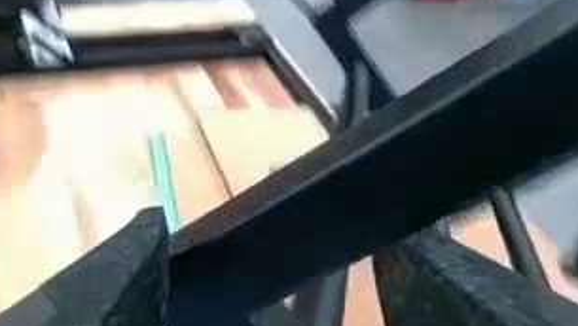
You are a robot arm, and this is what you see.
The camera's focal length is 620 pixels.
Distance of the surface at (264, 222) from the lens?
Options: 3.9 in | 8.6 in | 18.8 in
3.9 in
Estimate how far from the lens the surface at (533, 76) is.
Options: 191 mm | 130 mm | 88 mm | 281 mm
88 mm
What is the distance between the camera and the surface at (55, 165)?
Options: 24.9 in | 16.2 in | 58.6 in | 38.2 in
24.9 in
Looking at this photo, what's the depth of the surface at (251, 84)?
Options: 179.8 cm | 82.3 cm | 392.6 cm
82.3 cm
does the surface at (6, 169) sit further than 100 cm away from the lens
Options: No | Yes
No
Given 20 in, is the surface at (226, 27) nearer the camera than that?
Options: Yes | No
No
